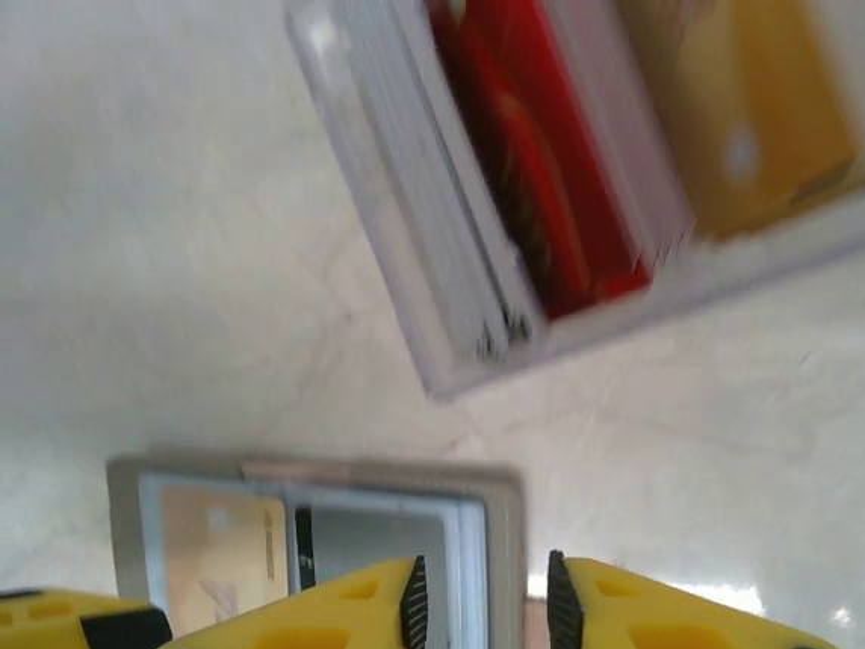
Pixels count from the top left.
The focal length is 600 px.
State the distance between the gripper fingertips and the tan-yellow card @ (223, 536). (Unit: cm)
15.3 cm
